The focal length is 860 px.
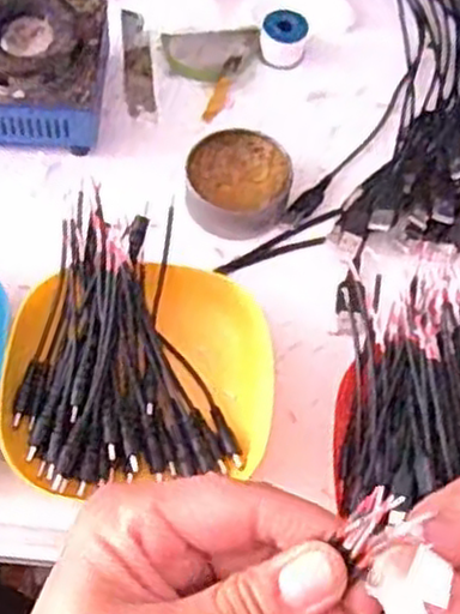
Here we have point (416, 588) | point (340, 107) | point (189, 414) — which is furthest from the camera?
point (340, 107)

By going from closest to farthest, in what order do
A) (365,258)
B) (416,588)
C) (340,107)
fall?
(416,588) → (365,258) → (340,107)

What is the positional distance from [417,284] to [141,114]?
0.742 ft

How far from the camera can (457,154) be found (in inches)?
21.29

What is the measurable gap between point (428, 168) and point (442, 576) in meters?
0.361

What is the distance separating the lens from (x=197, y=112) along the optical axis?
579mm

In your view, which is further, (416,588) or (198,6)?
(198,6)

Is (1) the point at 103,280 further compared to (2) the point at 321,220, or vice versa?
(2) the point at 321,220

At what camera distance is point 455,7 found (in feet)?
2.045

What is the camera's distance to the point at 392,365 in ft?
1.475

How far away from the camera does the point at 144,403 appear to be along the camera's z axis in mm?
444

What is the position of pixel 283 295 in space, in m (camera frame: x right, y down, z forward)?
(0.031, -0.006, 0.511)

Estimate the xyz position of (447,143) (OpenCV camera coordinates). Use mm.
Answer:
(131, -99, 546)

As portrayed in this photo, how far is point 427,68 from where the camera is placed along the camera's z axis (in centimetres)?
59.2

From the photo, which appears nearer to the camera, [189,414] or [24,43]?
[189,414]

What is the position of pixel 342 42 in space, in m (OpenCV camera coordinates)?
(0.075, -0.180, 0.611)

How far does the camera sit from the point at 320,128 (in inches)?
22.56

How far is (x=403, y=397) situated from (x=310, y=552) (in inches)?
8.79

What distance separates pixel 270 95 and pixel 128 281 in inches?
7.70

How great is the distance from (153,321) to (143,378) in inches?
1.50

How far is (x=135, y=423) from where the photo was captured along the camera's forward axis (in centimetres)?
43.8

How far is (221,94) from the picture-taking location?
0.577 meters

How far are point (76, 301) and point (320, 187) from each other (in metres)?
0.177
